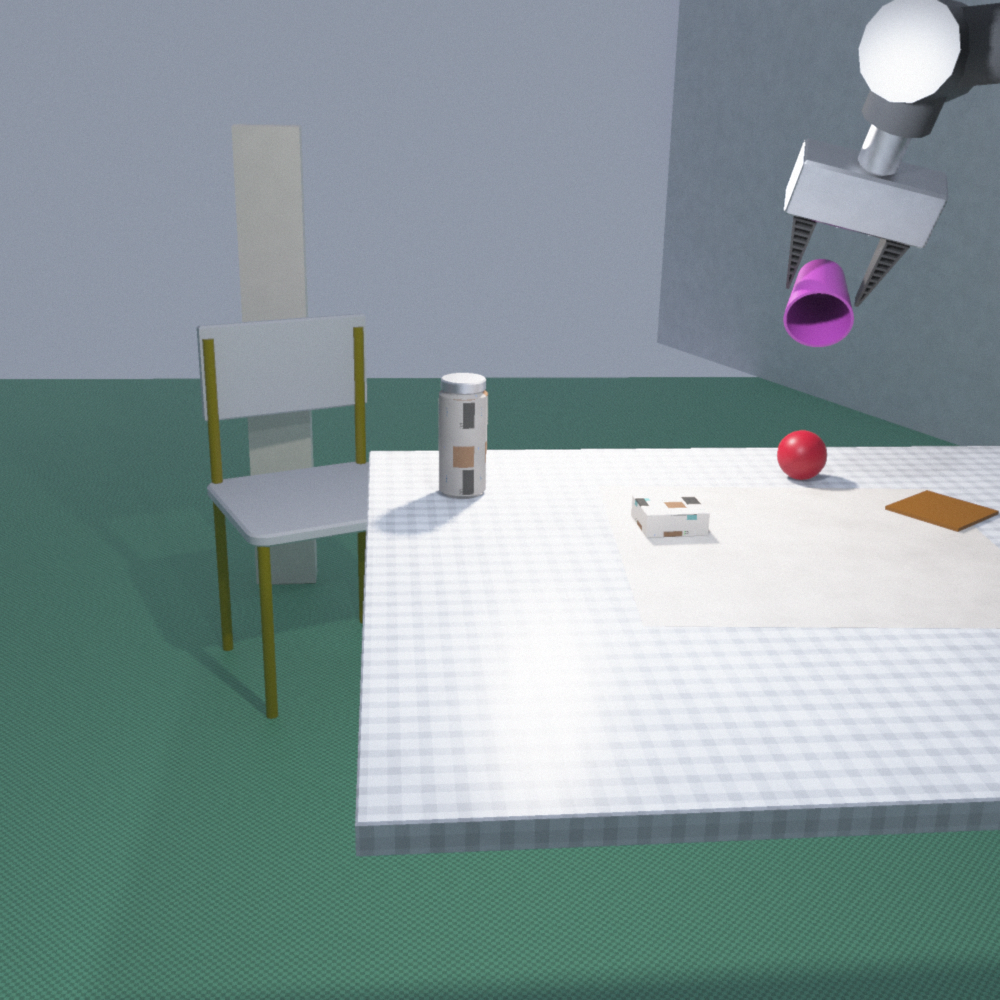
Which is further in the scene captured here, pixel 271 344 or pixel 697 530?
pixel 271 344

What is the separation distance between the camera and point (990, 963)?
6.585ft

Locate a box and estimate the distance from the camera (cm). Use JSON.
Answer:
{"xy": [670, 515], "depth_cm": 137.0}

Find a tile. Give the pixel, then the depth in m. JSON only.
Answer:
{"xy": [942, 510], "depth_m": 1.470}

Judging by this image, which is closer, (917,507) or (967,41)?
(967,41)

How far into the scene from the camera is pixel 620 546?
1349mm

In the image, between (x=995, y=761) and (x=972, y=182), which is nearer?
(x=995, y=761)

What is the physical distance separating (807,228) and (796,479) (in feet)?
1.481

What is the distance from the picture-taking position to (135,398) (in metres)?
5.377

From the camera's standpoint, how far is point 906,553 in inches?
52.98

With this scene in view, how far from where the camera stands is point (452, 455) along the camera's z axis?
57.79 inches

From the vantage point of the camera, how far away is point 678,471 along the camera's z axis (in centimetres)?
161.5

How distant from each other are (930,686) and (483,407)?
64.4 centimetres

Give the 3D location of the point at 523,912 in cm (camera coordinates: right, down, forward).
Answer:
(4.2, 74.4, 210.7)

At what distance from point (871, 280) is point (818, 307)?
8.4 centimetres

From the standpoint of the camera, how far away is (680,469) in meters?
1.624

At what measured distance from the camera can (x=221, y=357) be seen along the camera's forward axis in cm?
280.3

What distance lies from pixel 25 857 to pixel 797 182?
1882 mm

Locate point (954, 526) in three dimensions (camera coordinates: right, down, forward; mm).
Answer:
(551, 32, 1417)
